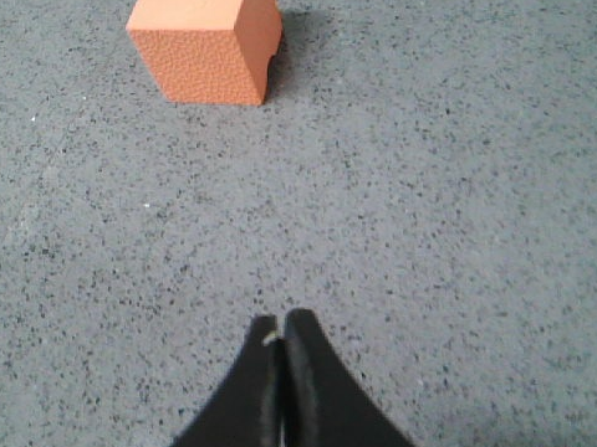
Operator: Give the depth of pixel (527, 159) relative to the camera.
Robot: 29.8 cm.
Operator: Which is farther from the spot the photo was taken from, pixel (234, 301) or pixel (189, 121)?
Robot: Pixel (189, 121).
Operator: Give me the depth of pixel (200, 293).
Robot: 29.4 cm.
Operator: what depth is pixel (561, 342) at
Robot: 25.5 cm.
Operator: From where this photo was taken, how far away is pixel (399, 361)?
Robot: 26.2 cm.
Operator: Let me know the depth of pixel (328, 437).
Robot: 7.5 cm.
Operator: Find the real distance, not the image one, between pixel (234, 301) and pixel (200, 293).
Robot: 1.8 cm.
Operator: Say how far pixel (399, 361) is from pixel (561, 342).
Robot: 6.5 cm.
